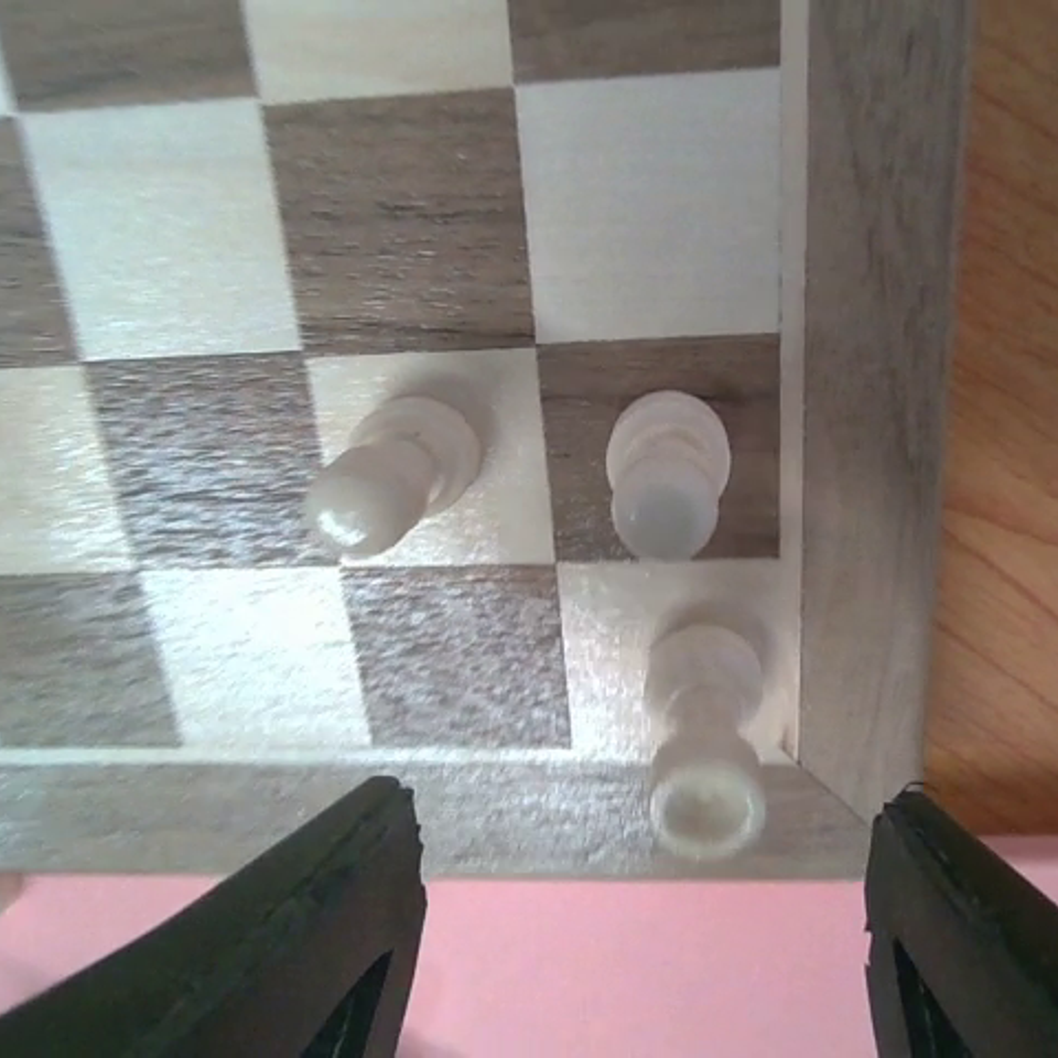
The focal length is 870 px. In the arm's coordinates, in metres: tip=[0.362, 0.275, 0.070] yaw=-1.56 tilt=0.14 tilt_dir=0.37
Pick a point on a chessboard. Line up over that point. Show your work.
Chessboard: at (232, 225)
Where the gripper would land: (652, 825)
Offset right in the image ≈ -0.054 m
Offset up in the image ≈ 0.064 m
Image right, in the arm's axes = (cos(yaw), sin(yaw)) = (cos(-1.56), sin(-1.56)) = (0.011, -1.000)
Image up, in the arm's axes = (-sin(yaw), cos(yaw)) = (1.000, 0.011)
Move = offset right × image right + offset up × image up = -0.054 × (0.011, -1.000) + 0.064 × (1.000, 0.011) = (0.063, 0.055) m
Target = tip + move = (0.362, 0.275) + (0.063, 0.055) = (0.425, 0.330) m
Length of the move = √(0.063² + 0.055²) = 0.084 m
Lined up to begin with (within 0.02 m)? 0.084 ≥ 0.02, so no
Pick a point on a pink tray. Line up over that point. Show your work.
Pink tray: at (536, 968)
Where the gripper would land: (652, 825)
Offset right in the image ≈ -0.026 m
Offset up in the image ≈ -0.077 m
Image right, in the arm's axes = (cos(yaw), sin(yaw)) = (cos(-1.56), sin(-1.56)) = (0.011, -1.000)
Image up, in the arm's axes = (-sin(yaw), cos(yaw)) = (1.000, 0.011)
Move = offset right × image right + offset up × image up = -0.026 × (0.011, -1.000) + (-0.077) × (1.000, 0.011) = (-0.077, 0.025) m
Target = tip + move = (0.362, 0.275) + (-0.077, 0.025) = (0.285, 0.300) m
Length of the move = √((-0.077)² + 0.025²) = 0.081 m
Lined up to begin with (within 0.02 m)? 0.081 ≥ 0.02, so no
